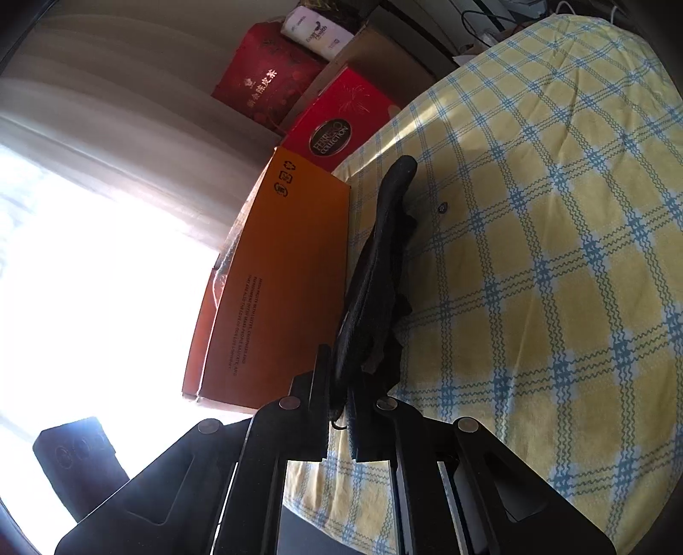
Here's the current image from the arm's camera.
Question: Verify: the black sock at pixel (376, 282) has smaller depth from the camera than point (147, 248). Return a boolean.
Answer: True

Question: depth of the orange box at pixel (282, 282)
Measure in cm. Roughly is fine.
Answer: About 18 cm.

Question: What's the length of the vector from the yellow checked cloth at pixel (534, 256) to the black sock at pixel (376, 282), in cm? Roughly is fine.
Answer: About 8 cm.

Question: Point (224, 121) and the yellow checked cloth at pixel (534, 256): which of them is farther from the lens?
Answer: Point (224, 121).

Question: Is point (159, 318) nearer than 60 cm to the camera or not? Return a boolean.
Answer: True

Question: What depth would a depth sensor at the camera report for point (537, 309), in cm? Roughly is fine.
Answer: About 9 cm.

